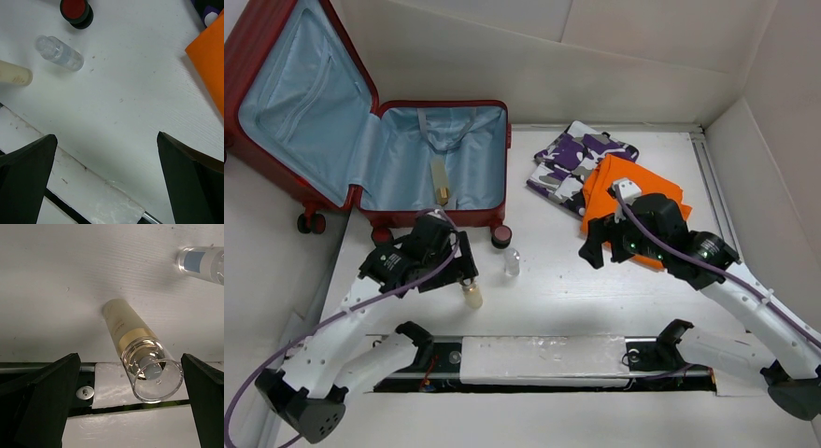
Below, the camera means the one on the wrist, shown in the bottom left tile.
Operator: What's the lateral misalignment of the bottle seen at column 136, row 348 relative to the jaws in centimeters?
Robot: 0.5 to the right
Operator: Forward gap along the gripper's pointing direction between gripper tips and the bottle seen at column 136, row 348 in centimeters?
Robot: 0.6
